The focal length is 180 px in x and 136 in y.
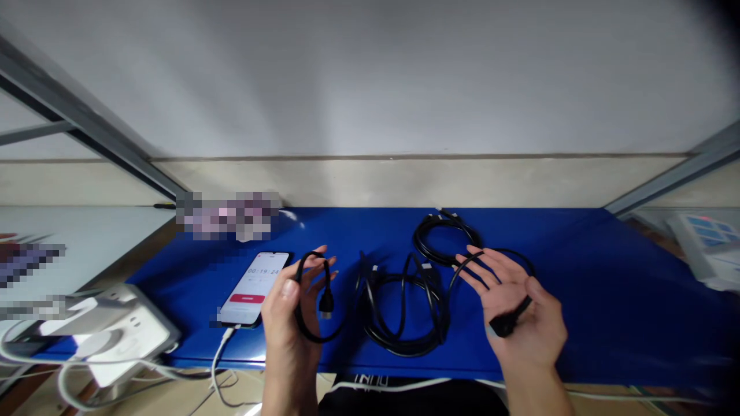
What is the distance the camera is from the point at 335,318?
259 mm

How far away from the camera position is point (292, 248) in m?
0.41

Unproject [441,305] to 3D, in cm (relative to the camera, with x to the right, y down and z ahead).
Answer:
(11.5, 20.5, 29.0)

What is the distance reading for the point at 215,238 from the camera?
385 mm

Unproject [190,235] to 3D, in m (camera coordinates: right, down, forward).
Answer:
(-0.361, 0.071, 0.364)

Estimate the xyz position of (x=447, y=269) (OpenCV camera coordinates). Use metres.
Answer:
(0.148, 0.155, 0.347)

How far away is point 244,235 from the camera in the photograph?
0.41m

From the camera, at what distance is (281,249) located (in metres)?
0.41

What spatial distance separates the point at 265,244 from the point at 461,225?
446 mm

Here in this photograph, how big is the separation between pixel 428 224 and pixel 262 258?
371mm

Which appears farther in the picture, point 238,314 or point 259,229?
point 259,229

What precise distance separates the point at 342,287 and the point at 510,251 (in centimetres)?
26.4

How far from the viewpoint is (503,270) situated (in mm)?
261

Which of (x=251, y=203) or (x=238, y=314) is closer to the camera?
(x=238, y=314)

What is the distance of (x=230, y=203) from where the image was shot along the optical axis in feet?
1.30

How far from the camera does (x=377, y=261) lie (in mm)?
369

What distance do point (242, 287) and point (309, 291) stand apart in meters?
0.16

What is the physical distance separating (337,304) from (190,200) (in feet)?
1.82

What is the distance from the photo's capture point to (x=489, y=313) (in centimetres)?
25.5

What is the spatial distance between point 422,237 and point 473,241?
10.7cm
